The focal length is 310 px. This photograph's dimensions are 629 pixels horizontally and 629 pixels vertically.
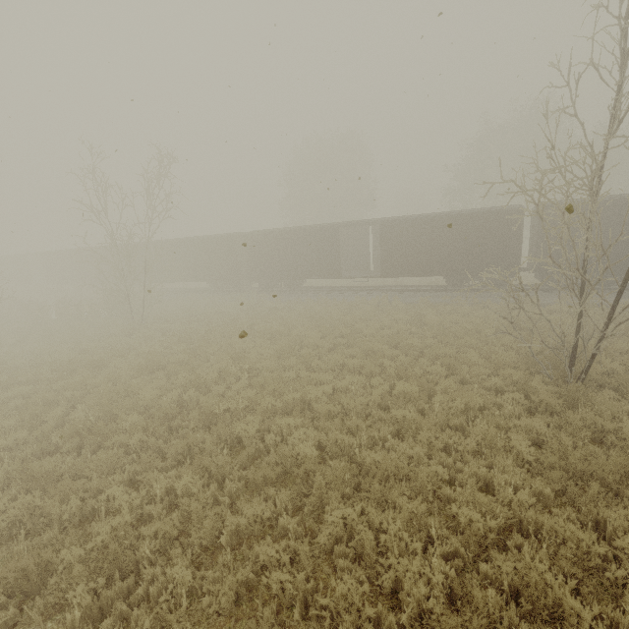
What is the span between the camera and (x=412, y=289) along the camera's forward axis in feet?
69.8

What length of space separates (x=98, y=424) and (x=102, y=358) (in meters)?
7.49

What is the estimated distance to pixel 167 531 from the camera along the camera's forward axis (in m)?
4.95

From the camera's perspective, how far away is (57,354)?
13898 mm

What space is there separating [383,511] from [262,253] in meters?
21.3

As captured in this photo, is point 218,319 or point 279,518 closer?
point 279,518

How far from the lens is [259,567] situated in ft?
14.6

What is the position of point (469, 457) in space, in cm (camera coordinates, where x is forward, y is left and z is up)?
(614, -302, -279)

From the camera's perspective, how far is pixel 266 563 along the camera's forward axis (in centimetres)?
432

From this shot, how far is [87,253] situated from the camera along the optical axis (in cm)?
3338

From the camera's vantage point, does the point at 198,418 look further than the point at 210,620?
Yes

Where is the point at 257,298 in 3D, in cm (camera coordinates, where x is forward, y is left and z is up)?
(2477, 445, 128)

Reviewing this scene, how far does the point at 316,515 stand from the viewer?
17.8 feet

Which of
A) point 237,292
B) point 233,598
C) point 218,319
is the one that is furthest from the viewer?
point 237,292

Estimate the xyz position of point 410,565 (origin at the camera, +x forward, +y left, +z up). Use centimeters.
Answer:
(405, -123, -323)

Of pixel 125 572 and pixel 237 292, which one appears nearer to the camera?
pixel 125 572

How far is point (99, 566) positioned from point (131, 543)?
0.55 metres

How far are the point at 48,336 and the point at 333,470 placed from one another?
19.0m

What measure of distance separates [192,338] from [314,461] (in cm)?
1184

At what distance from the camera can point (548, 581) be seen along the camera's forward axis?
11.9 feet

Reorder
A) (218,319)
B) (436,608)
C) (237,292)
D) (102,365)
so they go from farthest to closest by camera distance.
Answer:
(237,292), (218,319), (102,365), (436,608)

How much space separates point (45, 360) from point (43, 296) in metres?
26.6

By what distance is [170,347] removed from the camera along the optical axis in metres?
14.1
